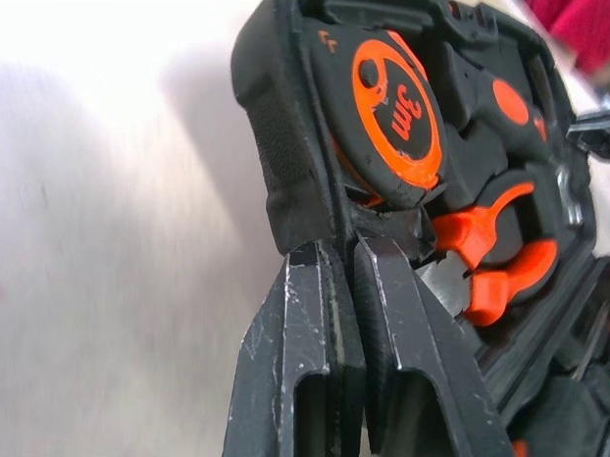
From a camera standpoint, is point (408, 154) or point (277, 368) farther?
point (408, 154)

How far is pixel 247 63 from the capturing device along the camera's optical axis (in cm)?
10.3

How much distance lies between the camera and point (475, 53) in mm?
162

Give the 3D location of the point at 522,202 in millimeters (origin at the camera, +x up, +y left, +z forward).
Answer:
(12, -97, 172)

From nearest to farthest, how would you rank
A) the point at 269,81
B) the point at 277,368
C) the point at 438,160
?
1. the point at 277,368
2. the point at 269,81
3. the point at 438,160

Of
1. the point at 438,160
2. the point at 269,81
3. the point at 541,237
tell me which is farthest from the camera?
the point at 541,237

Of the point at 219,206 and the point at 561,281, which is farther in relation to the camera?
the point at 561,281

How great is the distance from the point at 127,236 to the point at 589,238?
0.231 meters

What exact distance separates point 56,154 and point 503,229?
0.544 feet

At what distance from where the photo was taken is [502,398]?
0.137m

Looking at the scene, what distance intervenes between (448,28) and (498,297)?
10.3cm

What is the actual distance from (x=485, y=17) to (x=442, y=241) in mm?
114

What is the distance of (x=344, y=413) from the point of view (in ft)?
0.199

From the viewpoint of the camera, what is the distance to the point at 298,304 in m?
0.066

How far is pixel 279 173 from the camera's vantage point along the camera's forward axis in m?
0.104

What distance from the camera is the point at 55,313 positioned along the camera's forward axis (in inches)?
3.93

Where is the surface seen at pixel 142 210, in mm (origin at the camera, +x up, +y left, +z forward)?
(6, 52, 122)

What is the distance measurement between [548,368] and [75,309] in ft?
0.577

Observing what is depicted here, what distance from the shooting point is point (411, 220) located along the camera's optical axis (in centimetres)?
11.9

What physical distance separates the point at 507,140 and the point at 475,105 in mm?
28

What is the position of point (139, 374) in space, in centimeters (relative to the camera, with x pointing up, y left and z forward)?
(-4.0, 4.5, 10.5)

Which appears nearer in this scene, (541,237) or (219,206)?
(219,206)

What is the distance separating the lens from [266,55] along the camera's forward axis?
0.318 feet
